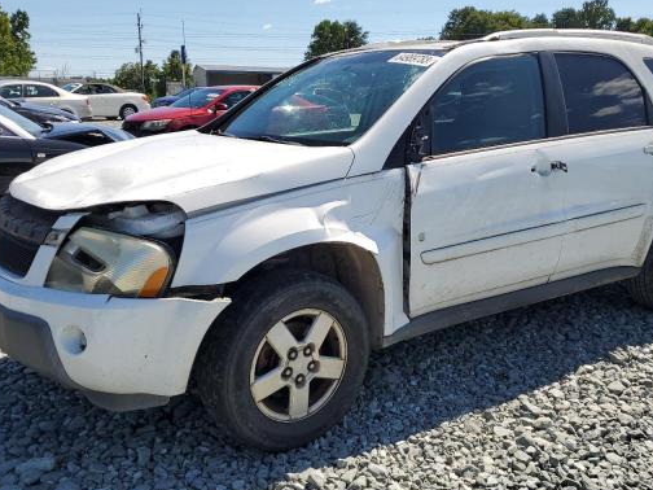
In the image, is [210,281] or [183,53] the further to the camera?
[183,53]

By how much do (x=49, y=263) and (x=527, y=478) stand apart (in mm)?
2086

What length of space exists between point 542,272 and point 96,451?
2391mm

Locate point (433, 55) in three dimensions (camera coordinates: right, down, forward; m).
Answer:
(0.55, -0.98, 3.40)

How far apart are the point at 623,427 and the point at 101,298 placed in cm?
239

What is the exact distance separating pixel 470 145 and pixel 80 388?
6.86 feet

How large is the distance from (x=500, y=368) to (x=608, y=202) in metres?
1.15

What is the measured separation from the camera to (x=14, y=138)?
6.86m

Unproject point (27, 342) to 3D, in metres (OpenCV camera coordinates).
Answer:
(-1.15, 0.38, 2.64)

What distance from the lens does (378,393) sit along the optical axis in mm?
3426

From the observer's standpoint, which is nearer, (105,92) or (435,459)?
(435,459)

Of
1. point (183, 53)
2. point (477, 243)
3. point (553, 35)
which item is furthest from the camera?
point (183, 53)

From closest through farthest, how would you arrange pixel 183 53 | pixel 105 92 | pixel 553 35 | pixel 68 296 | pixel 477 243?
pixel 68 296 → pixel 477 243 → pixel 553 35 → pixel 183 53 → pixel 105 92

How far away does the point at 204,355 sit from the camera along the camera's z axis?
8.87 ft

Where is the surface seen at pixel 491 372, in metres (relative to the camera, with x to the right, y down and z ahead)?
(0.91, 0.70, 3.64)

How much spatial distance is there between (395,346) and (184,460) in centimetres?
152

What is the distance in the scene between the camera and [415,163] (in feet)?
10.1

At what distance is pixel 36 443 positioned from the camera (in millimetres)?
2990

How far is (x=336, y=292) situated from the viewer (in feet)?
9.33

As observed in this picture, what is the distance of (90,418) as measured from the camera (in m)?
3.19

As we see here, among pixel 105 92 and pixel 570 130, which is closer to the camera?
pixel 570 130

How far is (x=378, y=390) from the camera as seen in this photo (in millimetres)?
3452

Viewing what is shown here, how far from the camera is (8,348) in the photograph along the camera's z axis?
2.77 meters
